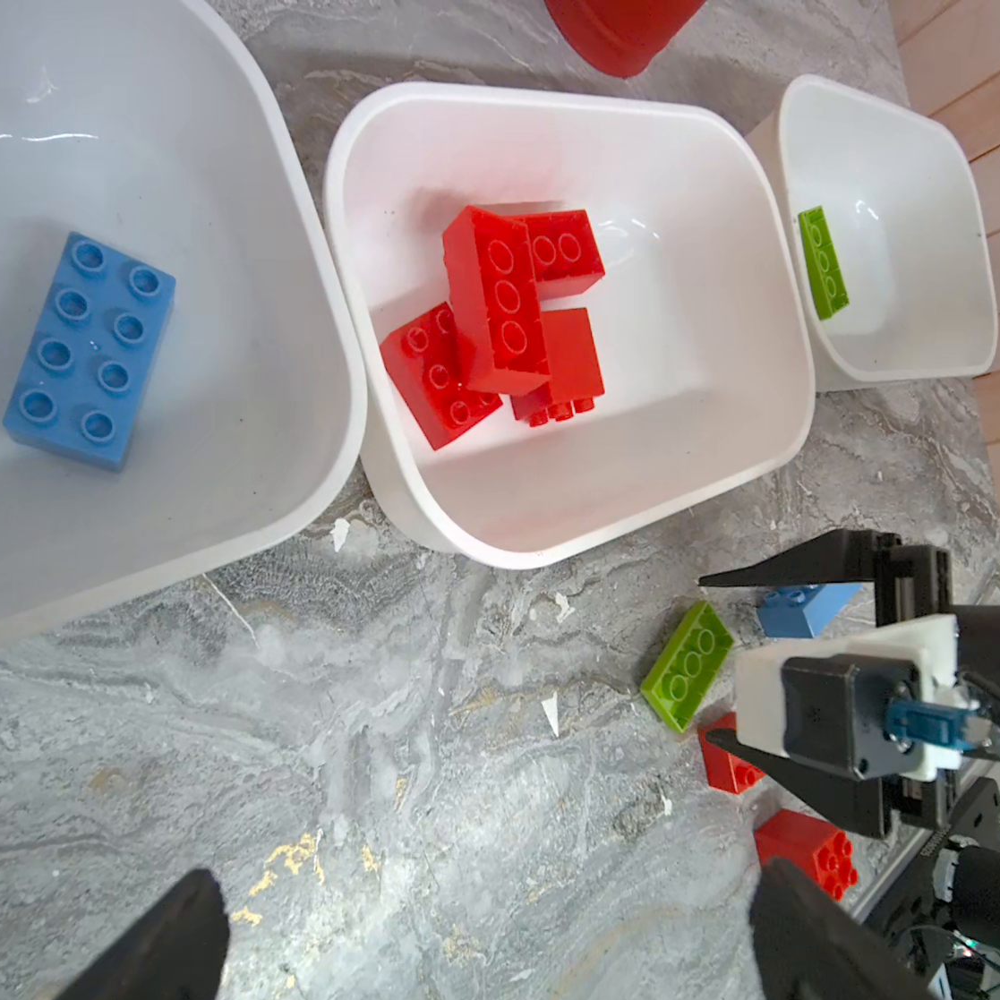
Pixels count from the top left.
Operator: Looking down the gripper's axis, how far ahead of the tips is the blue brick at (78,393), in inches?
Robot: approx. 4.9 inches
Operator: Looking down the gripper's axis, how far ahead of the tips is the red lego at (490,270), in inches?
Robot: approx. 7.7 inches
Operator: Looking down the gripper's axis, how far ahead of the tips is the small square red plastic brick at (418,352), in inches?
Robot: approx. 7.4 inches
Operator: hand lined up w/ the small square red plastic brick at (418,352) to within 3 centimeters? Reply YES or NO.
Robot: NO
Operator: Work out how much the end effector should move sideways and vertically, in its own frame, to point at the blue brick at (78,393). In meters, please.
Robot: 0.127 meters left, 0.044 meters up
